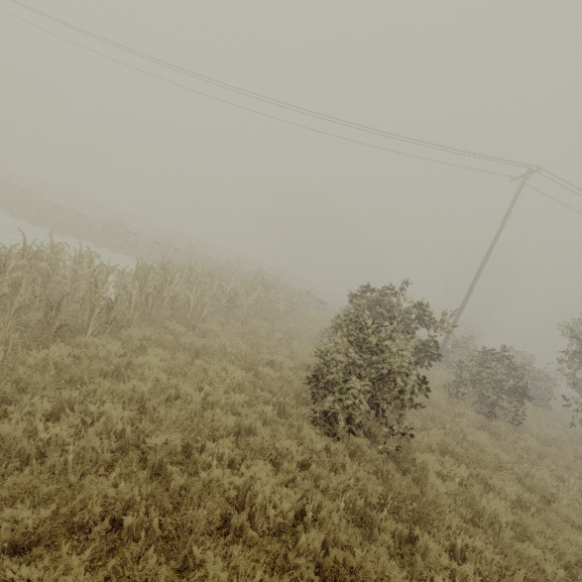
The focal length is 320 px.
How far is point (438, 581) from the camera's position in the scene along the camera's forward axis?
3968 millimetres

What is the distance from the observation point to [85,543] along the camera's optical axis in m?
3.02

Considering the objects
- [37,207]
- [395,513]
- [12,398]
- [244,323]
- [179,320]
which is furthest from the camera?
[37,207]

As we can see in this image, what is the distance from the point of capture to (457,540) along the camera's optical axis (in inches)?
185

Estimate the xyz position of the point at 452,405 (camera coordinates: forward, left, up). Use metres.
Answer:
(12.38, -6.31, -4.47)

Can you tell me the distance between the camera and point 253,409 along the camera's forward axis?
642cm

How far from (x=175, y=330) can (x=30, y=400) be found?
4369 millimetres

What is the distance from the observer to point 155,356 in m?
7.05

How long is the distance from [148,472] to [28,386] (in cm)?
223

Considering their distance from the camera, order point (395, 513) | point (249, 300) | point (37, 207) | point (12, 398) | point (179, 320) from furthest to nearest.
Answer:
point (37, 207), point (249, 300), point (179, 320), point (395, 513), point (12, 398)

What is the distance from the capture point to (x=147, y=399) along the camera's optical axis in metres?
5.72

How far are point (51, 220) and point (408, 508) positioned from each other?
24964 mm

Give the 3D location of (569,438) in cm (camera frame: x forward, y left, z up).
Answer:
(1302, -1140, -606)

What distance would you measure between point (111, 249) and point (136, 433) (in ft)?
61.0

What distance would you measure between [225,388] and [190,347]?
2.23 meters

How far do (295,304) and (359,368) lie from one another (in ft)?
32.9

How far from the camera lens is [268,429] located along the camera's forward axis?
5684mm

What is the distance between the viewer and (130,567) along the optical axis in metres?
2.94

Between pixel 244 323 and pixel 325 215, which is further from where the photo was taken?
pixel 325 215

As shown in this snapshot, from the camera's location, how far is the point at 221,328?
10.5 metres

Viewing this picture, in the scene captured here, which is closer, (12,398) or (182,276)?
(12,398)

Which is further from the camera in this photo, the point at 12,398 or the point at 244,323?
the point at 244,323

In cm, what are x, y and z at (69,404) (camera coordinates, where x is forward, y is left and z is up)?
(484, 344, -176)
